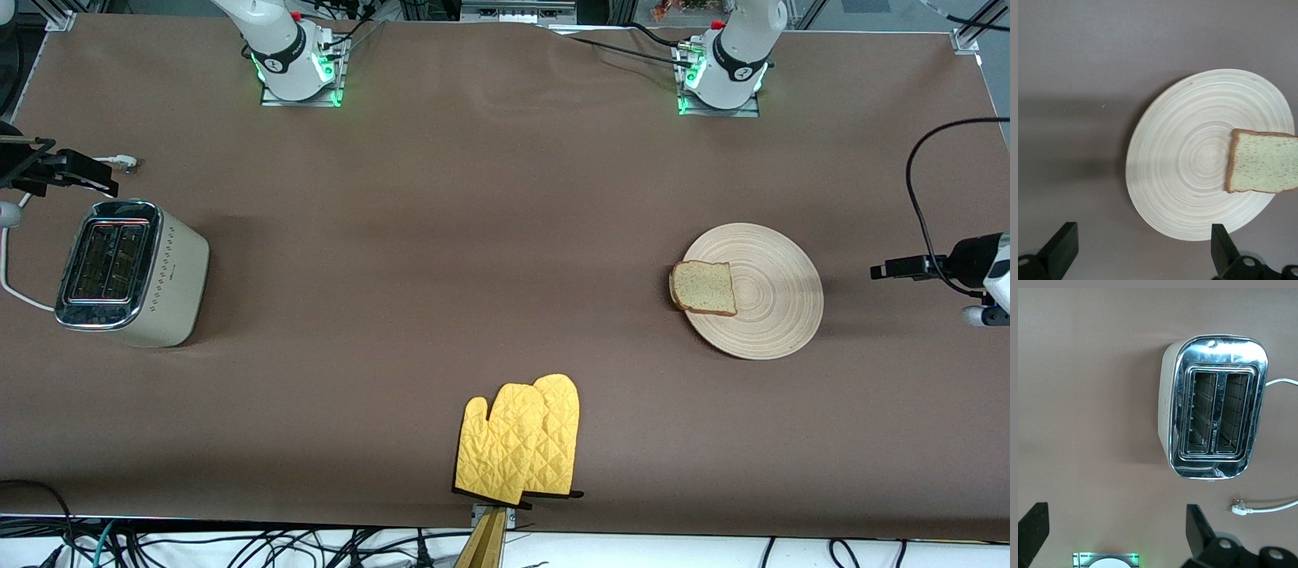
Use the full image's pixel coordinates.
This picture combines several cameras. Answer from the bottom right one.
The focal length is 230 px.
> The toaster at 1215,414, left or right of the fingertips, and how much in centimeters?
right by 14.7
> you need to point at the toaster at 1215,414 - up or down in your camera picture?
up
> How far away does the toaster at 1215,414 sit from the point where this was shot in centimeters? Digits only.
38.8
